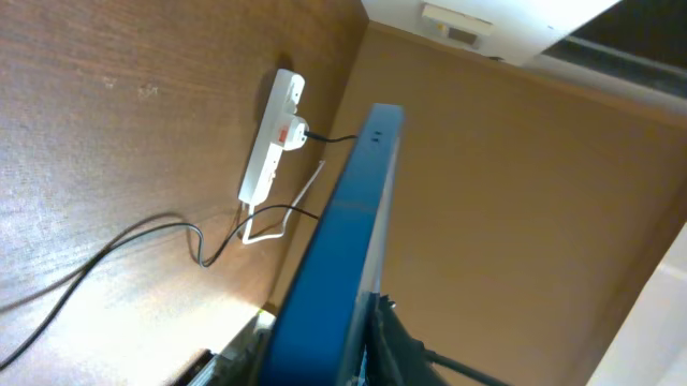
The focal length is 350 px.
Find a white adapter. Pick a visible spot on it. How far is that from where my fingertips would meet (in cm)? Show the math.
Where the fingertips would meet: pixel (340, 316), depth ~ 9.5 cm
White adapter: pixel (282, 127), depth ~ 48.6 cm
Forward = object depth - fingertip depth = 48.6 - 9.5 = 39.1 cm
Right of the fingertips ~ -8.4 cm
Down from the fingertips ~ -12.6 cm
Distance = sqrt(forward**2 + right**2 + down**2) = sqrt(39.1**2 + (-8.4)**2 + (-12.6)**2) = 41.9 cm
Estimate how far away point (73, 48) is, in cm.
21.9
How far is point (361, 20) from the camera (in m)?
0.77
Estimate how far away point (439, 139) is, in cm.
83.4
